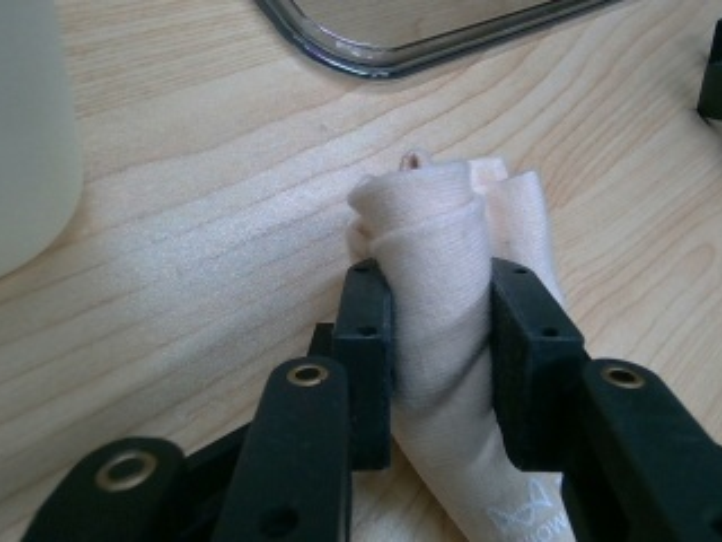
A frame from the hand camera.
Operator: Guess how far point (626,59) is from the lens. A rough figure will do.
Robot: 22 cm
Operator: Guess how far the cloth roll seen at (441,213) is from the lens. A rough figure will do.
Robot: 9 cm
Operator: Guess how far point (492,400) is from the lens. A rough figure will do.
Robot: 9 cm
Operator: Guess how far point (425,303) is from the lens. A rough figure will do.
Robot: 9 cm
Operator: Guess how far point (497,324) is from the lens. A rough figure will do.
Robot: 9 cm
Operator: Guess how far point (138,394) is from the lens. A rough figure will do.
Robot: 10 cm
